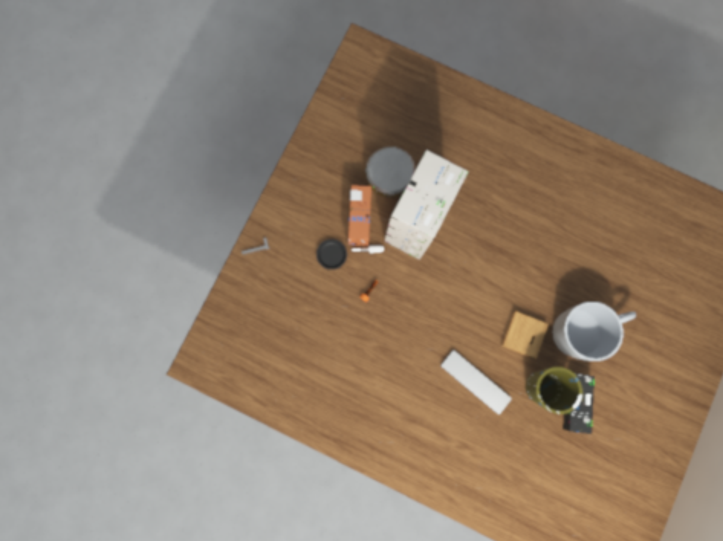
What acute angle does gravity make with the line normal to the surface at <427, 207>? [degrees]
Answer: 0
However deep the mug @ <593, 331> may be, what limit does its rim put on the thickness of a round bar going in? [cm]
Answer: 9
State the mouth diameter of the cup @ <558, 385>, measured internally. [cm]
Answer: 6
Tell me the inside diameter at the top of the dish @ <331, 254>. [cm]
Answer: 5
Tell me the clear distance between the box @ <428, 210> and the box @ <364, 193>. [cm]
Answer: 3
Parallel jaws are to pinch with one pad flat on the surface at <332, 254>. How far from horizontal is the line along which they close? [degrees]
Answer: 89
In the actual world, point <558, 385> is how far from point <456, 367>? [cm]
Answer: 17
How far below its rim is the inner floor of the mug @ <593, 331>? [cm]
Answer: 7
